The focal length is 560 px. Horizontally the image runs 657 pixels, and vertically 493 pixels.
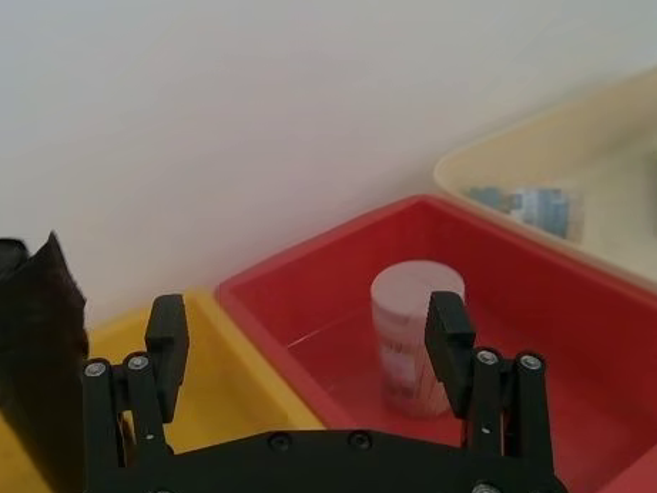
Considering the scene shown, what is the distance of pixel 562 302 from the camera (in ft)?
1.121

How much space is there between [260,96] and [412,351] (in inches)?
8.06

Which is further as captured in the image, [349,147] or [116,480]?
[349,147]

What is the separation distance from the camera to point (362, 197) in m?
0.483

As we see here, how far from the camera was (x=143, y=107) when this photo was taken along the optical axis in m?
0.344

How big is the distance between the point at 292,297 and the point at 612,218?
1.048 ft

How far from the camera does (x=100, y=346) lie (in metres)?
0.330

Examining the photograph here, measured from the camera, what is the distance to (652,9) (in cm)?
61.8

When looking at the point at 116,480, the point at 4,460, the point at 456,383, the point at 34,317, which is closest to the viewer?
the point at 116,480

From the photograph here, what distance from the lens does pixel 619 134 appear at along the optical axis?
0.594 meters

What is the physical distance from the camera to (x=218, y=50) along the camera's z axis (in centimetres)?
36.1

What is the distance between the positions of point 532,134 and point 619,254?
0.429 ft

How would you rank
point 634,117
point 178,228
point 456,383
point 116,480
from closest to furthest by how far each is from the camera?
1. point 116,480
2. point 456,383
3. point 178,228
4. point 634,117

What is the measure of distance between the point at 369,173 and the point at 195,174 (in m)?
0.158

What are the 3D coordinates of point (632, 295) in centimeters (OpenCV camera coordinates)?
(15.8, 2.6, 30.3)

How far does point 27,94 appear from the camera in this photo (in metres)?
0.302

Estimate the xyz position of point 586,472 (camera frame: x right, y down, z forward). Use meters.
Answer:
(0.131, 0.115, 0.290)

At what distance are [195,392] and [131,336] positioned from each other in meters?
0.062

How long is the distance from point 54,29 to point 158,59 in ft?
0.201

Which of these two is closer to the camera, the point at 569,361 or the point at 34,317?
the point at 34,317

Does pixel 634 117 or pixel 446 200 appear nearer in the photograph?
pixel 446 200

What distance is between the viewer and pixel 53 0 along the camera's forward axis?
0.967 feet

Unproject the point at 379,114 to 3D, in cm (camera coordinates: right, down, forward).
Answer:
(4.1, -10.6, 46.0)
